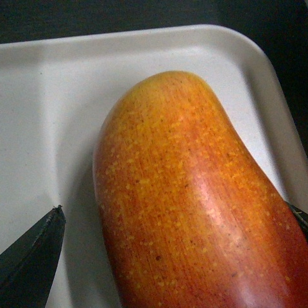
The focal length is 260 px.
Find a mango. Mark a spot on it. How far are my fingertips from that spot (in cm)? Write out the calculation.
Where the fingertips would meet: at (170, 217), depth ≈ 10.0 cm
Mango: at (191, 205), depth ≈ 6.3 cm
Ahead = object depth - fingertip depth = 6.3 - 10.0 = -3.7 cm
Right of the fingertips ≈ 0.2 cm
Down from the fingertips ≈ -1.1 cm
Distance = sqrt(ahead^2 + right^2 + down^2) = sqrt((-3.7)^2 + 0.2^2 + (-1.1)^2) = 3.9 cm
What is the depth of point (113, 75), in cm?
13.0
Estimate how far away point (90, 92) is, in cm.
12.7
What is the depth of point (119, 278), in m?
0.07
